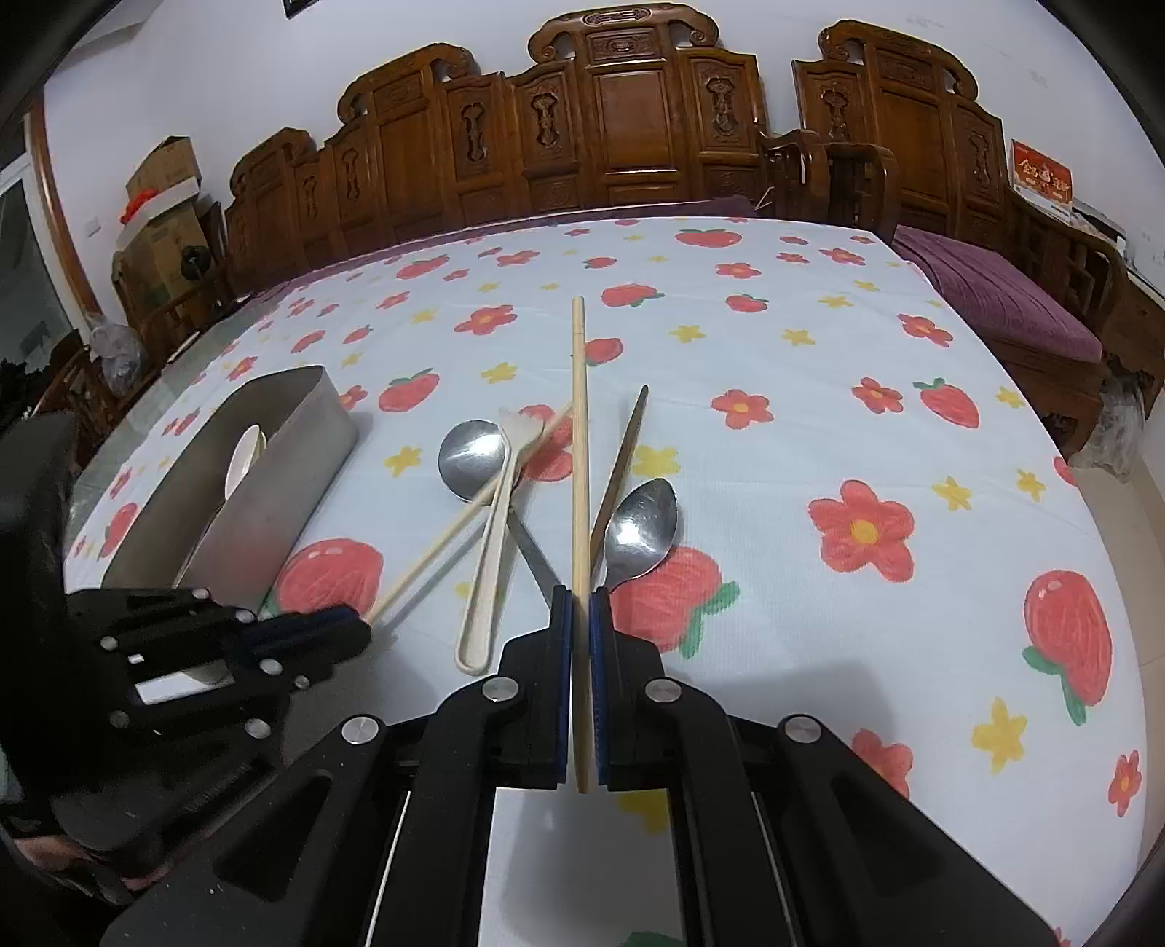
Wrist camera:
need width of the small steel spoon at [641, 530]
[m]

It's about 0.028 meters across.

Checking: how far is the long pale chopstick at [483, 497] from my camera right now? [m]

0.214 meters, roughly.

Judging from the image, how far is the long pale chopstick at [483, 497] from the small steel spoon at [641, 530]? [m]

Straight line: 0.081 meters.

